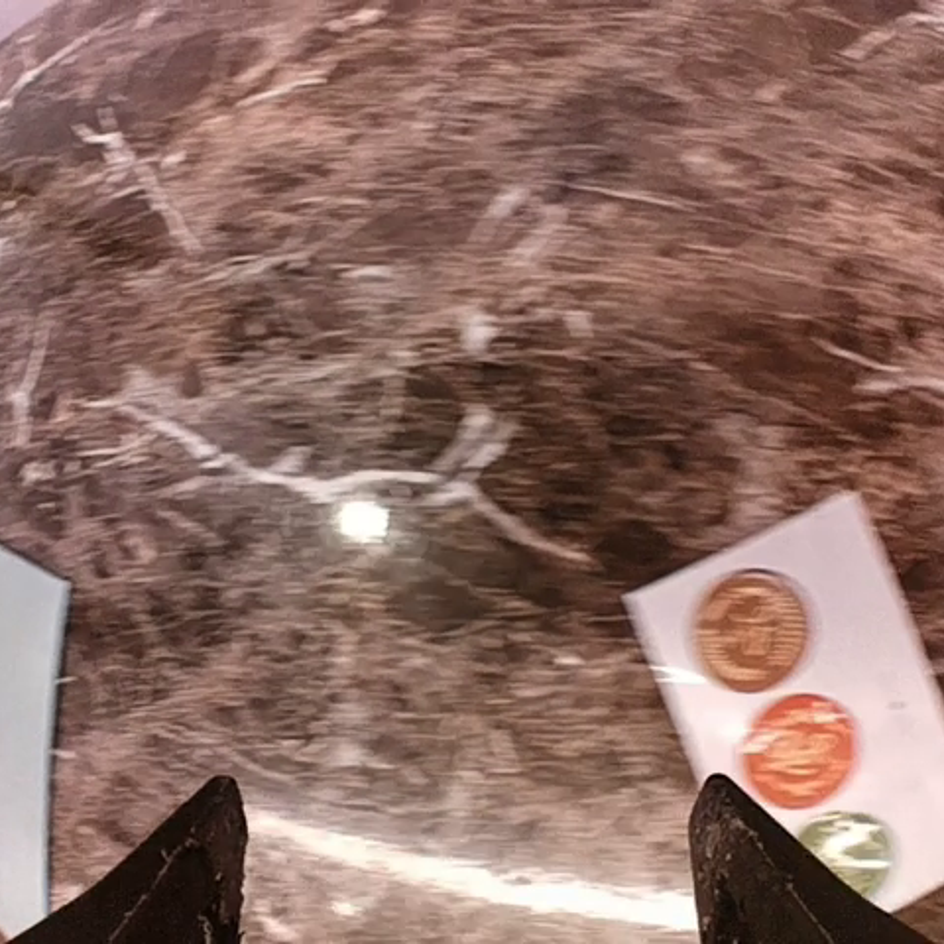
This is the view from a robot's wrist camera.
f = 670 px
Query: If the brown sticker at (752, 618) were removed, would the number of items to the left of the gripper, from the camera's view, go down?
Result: no
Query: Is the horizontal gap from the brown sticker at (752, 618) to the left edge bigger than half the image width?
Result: yes
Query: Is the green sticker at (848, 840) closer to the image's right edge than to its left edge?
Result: yes
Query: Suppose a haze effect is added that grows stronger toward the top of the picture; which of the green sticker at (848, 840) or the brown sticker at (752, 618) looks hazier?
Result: the brown sticker
